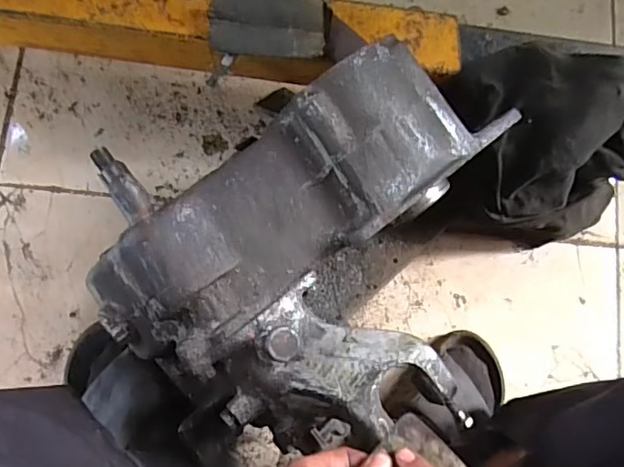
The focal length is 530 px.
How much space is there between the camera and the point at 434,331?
662 mm

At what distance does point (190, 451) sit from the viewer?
1.659ft

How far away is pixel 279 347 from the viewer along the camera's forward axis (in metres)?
0.40

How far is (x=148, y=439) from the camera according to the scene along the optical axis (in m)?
0.52

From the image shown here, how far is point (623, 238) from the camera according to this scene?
69.0 cm

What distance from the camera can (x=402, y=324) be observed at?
2.169 ft

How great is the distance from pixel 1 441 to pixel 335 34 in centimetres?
44.5

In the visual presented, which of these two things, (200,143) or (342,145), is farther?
(200,143)

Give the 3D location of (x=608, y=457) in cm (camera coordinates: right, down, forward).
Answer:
(21.0, 15.9, 38.1)

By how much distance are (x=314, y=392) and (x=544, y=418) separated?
19.5 cm

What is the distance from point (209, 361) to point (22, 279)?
1.126ft

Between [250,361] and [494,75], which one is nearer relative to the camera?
[250,361]

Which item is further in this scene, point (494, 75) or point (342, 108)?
point (494, 75)

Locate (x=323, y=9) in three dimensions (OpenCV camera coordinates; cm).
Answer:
(1.1, -21.5, 50.9)

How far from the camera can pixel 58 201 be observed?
2.136ft

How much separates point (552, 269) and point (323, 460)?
45.0 cm

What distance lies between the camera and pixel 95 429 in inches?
17.98

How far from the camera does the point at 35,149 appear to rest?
65.7 centimetres

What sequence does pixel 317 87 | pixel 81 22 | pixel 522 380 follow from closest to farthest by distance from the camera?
pixel 317 87, pixel 81 22, pixel 522 380

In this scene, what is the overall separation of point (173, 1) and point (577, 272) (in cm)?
57.5

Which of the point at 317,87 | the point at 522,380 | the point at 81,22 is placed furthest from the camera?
the point at 522,380

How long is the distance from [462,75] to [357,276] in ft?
0.79

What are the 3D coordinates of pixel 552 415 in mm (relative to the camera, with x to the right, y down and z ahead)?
(195, 148, 435)
